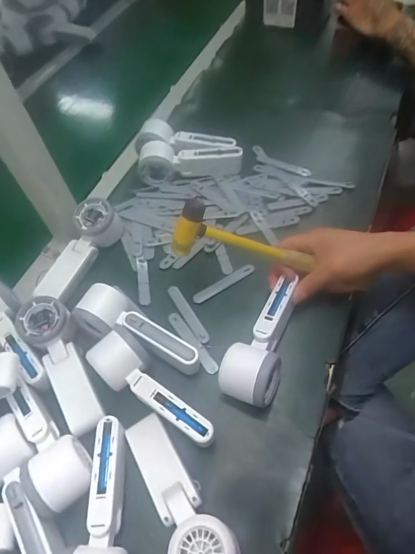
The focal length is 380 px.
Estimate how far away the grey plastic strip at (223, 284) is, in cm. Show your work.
Endpoints: (193, 302), (253, 266)
Physical span: about 9.5 cm
Span in the image = sqrt((253 - 193)^2 + (302 - 266)^2) = 70 px
Depth = focal length * physical span / span in the image = 380 * 9.5 / 70 = 51.6 cm
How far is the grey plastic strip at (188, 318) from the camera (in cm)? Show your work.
Endpoints: (170, 287), (207, 343)
Physical span: about 8.7 cm
Span in the image = sqrt((207 - 170)^2 + (343 - 287)^2) = 67 px
Depth = focal length * physical span / span in the image = 380 * 8.7 / 67 = 49.3 cm
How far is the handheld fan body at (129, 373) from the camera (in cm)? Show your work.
Endpoints: (106, 336), (205, 447)
Physical span: about 16.3 cm
Span in the image = sqrt((205 - 106)^2 + (447 - 336)^2) = 149 px
Depth = focal length * physical span / span in the image = 380 * 16.3 / 149 = 41.6 cm
